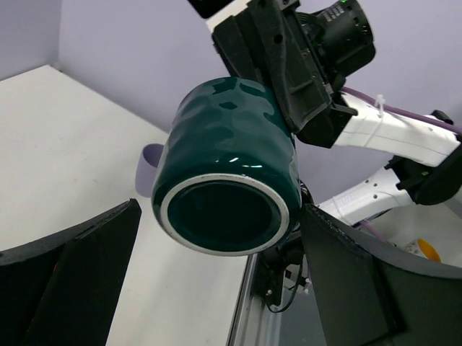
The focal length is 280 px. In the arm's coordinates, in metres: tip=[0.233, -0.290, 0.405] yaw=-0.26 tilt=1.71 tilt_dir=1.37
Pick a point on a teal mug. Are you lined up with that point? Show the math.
Teal mug: pixel (227, 200)
Going straight down, the gripper lands at: (218, 208)
Offset right in the image ≈ 0.001 m
Offset up in the image ≈ -0.002 m
Image right, in the arm's axes = (cos(yaw), sin(yaw)) = (cos(-0.26), sin(-0.26)) = (0.966, -0.257)
Image up, in the arm's axes = (-sin(yaw), cos(yaw)) = (0.257, 0.966)
Move = offset right × image right + offset up × image up = 0.001 × (0.966, -0.257) + (-0.002) × (0.257, 0.966) = (0.000, -0.002) m
Goal = tip + move = (0.233, -0.290) + (0.000, -0.002) = (0.233, -0.292) m
Distance to move = √(0.000² + (-0.002)²) = 0.002 m
Lined up (within 0.02 m)? 0.002 < 0.02, so yes
